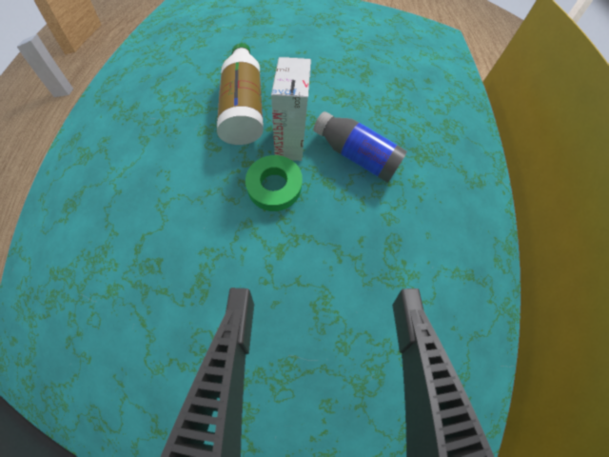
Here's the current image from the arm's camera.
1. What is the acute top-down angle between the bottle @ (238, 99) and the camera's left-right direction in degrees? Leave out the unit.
83
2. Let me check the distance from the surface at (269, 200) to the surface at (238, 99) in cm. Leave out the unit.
13
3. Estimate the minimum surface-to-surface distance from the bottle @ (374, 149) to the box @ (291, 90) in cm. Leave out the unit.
1
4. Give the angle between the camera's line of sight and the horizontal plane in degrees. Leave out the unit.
71
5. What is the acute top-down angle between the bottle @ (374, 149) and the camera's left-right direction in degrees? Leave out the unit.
34
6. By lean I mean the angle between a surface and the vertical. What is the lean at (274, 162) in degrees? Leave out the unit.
88
